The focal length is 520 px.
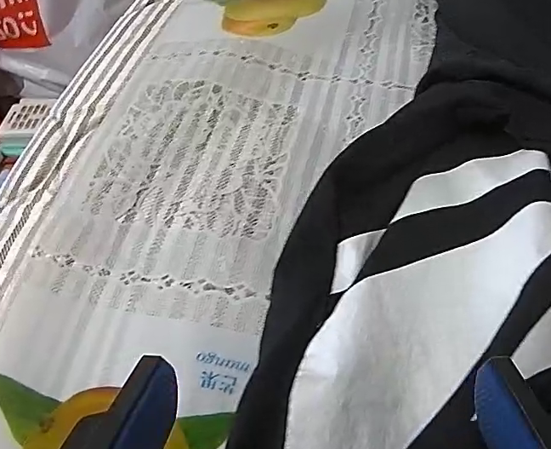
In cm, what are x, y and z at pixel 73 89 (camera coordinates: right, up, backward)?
(-10.5, 6.9, -25.1)

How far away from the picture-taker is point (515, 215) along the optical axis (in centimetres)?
16.2

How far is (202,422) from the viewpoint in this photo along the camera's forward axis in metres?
0.147

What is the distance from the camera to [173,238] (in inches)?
7.40

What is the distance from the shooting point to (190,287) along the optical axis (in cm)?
17.4

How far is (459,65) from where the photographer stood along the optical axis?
202mm

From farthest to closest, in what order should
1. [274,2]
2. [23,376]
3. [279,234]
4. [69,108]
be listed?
[274,2] → [69,108] → [279,234] → [23,376]

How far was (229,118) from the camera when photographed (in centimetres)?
22.3

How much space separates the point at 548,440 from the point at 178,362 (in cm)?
11.3

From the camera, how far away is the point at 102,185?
20.6cm

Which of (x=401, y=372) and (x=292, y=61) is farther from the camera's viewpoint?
(x=292, y=61)

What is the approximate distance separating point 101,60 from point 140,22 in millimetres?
37

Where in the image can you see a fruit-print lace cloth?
(197, 147)

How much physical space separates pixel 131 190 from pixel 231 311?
69mm

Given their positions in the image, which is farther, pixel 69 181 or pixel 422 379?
pixel 69 181

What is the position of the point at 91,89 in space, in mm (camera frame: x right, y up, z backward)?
(-93, 67, -247)

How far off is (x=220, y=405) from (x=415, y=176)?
0.330 ft

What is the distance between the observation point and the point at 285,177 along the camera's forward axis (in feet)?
0.662
